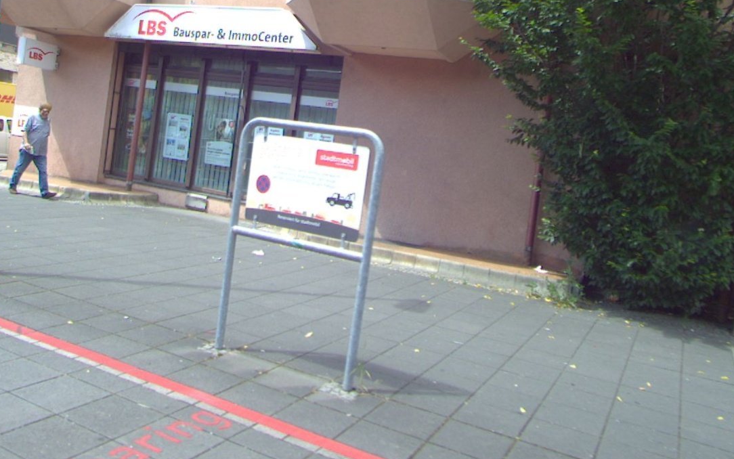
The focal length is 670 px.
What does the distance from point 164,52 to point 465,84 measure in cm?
586

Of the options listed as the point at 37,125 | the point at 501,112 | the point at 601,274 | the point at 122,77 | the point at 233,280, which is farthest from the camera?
the point at 122,77

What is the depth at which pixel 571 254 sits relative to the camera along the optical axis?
9.46m

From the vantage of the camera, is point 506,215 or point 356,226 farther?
point 506,215

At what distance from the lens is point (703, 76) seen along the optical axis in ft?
22.2

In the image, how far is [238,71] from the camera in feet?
39.1

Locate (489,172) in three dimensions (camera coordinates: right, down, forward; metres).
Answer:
(1.76, -0.80, 9.94)

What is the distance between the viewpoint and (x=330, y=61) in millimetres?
10864

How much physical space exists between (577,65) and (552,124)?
71cm

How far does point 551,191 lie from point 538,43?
90.1 inches

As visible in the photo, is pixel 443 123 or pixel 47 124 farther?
pixel 47 124

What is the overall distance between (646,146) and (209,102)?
8.13 m

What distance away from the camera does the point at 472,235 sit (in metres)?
10.1

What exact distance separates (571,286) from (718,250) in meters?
1.62

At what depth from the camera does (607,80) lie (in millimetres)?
6971

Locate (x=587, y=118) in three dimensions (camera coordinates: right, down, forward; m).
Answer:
(2.57, -1.27, 8.10)

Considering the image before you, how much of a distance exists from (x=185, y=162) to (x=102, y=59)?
2.65 metres

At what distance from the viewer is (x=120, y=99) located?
12962 mm

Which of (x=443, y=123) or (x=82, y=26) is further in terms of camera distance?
(x=82, y=26)

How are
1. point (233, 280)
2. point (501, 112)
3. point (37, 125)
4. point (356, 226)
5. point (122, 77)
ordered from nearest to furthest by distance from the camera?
1. point (356, 226)
2. point (233, 280)
3. point (501, 112)
4. point (37, 125)
5. point (122, 77)

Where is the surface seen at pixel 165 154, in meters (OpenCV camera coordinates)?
(-3.94, -1.42, 12.65)

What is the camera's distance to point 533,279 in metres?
8.73

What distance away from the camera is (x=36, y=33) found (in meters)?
13.4
